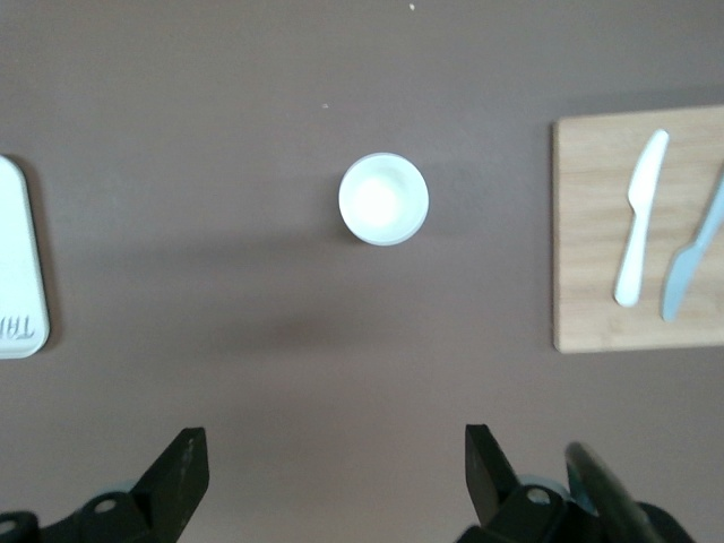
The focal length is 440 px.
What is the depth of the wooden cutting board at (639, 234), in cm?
44.6
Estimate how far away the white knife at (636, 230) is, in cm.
43.5
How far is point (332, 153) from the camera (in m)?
0.447
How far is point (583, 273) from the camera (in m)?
0.446
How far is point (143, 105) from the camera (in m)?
0.446
